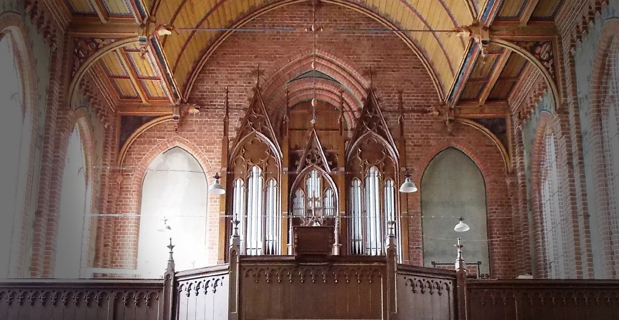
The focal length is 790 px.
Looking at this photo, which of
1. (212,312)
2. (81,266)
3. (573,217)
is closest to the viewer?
(212,312)

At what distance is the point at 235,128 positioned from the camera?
1884 cm

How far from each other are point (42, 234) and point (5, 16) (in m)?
3.87

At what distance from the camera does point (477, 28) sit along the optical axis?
15.1 meters

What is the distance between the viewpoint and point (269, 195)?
59.8ft

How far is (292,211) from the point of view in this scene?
59.5 feet

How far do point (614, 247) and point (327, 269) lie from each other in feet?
16.5

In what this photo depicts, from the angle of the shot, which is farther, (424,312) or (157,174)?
(157,174)

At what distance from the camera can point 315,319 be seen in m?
11.7

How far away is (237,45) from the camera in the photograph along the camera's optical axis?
771 inches

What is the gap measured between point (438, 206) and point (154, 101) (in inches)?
282

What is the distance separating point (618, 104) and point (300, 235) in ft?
19.7

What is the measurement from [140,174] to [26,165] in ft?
16.0

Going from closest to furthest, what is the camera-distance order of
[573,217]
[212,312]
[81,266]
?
[212,312] → [573,217] → [81,266]

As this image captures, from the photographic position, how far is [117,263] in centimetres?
1778

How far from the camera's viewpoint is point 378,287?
39.0ft

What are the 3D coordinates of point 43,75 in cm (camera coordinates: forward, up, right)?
(1432, 154, -484)

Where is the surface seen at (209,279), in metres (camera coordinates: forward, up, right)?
(12.16, -1.85, -1.55)

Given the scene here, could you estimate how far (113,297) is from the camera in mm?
12328

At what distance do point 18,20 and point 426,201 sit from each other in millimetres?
9901

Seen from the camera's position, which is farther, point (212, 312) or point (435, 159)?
point (435, 159)

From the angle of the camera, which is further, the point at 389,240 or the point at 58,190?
the point at 58,190

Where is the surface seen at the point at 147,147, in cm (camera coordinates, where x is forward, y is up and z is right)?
(1870, 30, -384)
